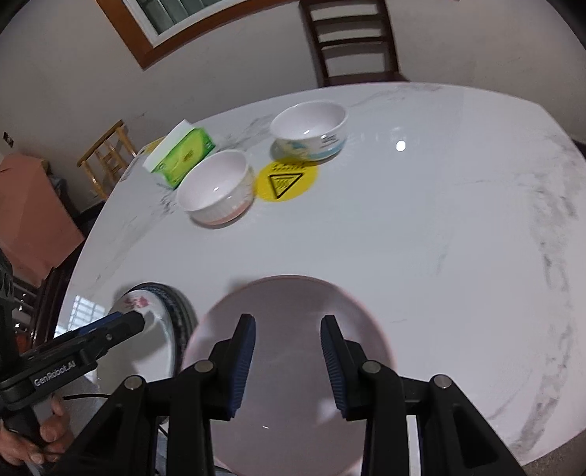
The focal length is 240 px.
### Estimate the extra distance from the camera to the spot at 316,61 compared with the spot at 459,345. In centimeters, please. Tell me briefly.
Roughly 70.6 cm farther from the camera.

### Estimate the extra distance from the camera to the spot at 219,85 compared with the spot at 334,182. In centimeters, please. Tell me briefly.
Roughly 66.2 cm farther from the camera.

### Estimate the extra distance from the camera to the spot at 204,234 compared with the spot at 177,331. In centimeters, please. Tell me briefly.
Roughly 12.0 cm farther from the camera.

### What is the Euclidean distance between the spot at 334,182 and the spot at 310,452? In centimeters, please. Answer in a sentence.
The distance is about 31.1 cm.

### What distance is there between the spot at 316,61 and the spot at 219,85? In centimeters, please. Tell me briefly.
Somewhere around 47.9 cm.

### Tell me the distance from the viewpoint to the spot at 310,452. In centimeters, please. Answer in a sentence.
The depth is 13.9 cm.

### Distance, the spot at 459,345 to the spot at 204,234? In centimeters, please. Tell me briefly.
~35.0 cm

